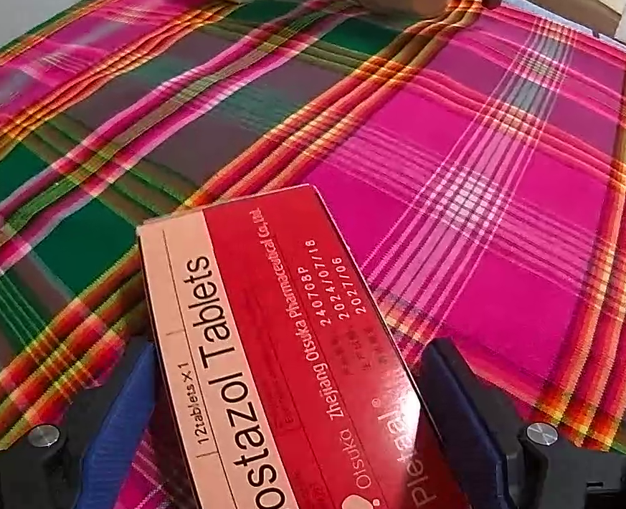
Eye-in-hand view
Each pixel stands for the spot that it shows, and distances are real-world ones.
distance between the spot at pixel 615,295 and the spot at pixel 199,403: 14.3cm
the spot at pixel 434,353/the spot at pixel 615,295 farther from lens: the spot at pixel 615,295
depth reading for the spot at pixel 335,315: 11.5cm
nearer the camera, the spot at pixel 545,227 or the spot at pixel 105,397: the spot at pixel 105,397
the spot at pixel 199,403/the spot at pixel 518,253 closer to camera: the spot at pixel 199,403
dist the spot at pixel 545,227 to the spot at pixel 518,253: 2.0cm
